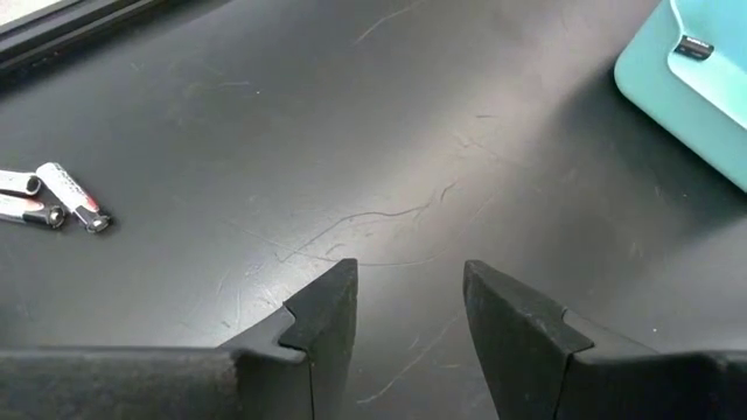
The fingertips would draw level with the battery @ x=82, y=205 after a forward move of 12.6 centimeters.
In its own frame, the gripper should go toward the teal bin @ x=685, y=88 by 23.2 centimeters to the right and 4.9 centimeters up.
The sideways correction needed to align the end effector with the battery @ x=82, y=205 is 19.6 centimeters to the left.
